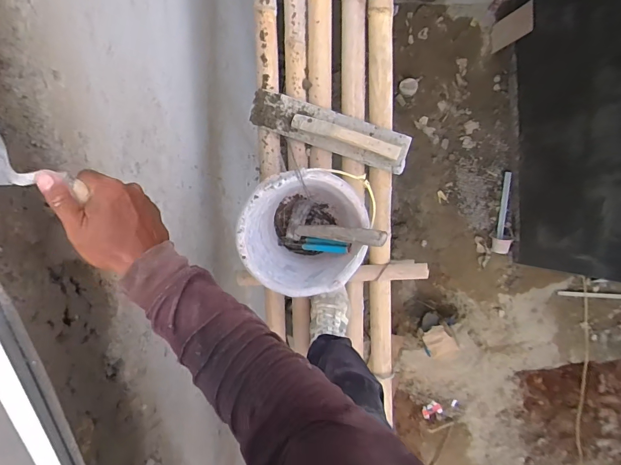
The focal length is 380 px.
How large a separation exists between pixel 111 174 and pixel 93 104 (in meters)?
0.11

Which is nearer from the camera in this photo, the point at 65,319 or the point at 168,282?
the point at 168,282

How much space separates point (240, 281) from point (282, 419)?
742 millimetres

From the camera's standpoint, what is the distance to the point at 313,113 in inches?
37.29

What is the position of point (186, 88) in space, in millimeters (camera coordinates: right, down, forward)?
(-324, -376, 984)

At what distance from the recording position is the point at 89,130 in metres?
0.52

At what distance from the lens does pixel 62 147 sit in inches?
18.45

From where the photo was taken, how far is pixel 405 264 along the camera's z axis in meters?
1.00

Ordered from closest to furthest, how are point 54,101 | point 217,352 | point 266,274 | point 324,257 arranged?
point 217,352
point 54,101
point 266,274
point 324,257

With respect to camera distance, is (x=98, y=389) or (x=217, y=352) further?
(x=98, y=389)

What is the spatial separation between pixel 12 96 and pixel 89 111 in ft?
0.41

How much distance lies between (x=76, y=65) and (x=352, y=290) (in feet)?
2.53

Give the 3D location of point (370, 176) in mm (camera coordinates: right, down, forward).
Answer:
(157, -147, 989)

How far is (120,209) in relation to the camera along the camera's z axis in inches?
14.78

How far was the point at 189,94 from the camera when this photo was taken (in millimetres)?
1013

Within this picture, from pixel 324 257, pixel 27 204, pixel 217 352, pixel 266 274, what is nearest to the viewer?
pixel 217 352

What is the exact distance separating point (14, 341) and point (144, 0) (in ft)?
2.19

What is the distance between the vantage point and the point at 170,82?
0.87m

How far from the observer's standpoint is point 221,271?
1369 mm

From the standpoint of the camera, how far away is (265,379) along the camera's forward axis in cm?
34.6

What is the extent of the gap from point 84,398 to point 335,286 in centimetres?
50.4

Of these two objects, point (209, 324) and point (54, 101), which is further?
point (54, 101)

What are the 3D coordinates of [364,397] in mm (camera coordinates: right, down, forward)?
(85, 260, 593)
